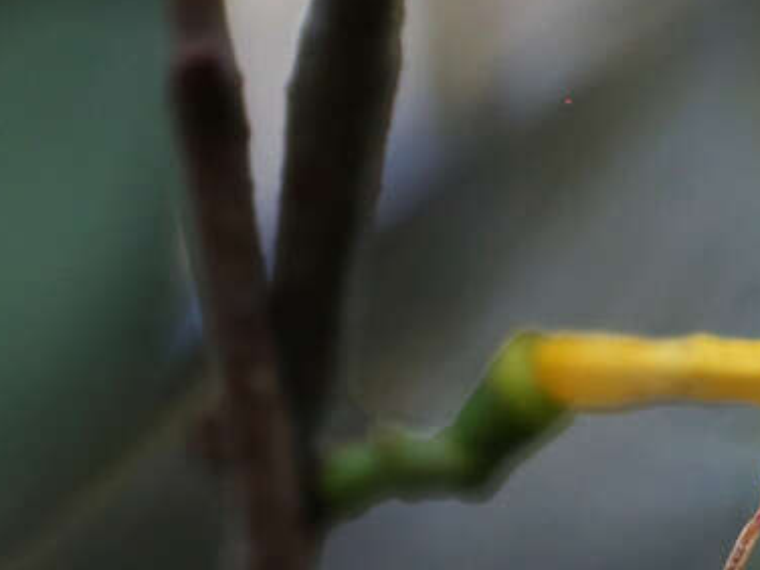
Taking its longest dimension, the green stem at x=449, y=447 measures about 0.013 metres.
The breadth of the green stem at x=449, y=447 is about 0.004 metres.
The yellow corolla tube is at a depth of 0.152 metres.
